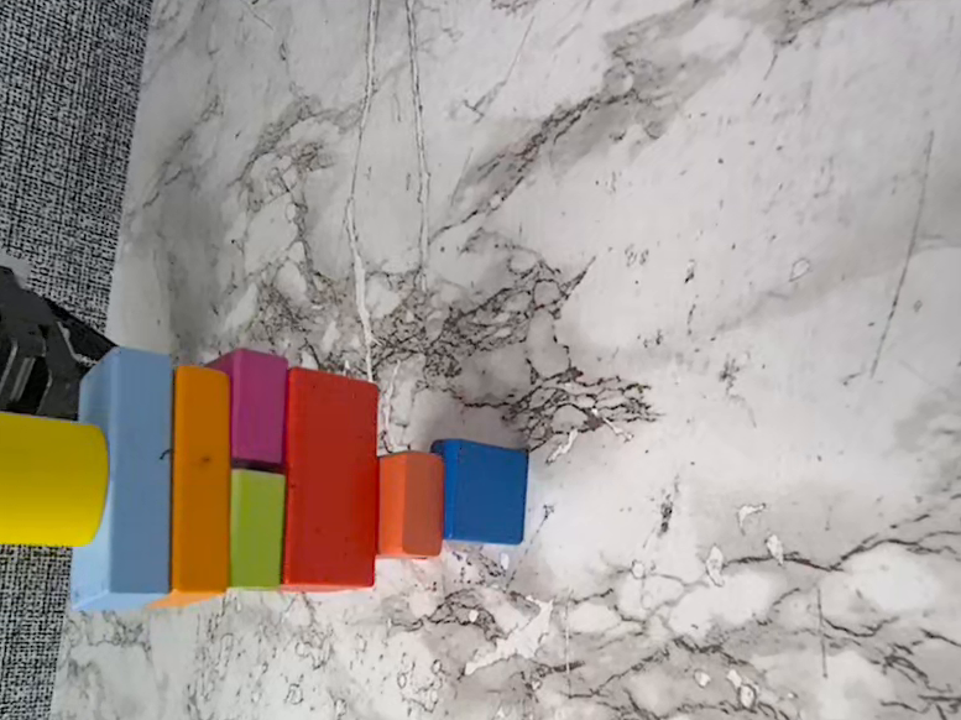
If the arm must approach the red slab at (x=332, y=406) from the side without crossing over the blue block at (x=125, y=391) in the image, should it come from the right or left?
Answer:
right
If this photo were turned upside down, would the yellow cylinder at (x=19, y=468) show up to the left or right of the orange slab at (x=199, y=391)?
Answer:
right
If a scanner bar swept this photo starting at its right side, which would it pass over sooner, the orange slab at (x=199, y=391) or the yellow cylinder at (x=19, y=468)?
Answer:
the orange slab
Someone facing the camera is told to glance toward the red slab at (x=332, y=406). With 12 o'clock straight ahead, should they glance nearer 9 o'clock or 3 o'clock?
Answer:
3 o'clock
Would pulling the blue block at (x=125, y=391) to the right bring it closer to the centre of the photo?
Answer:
yes
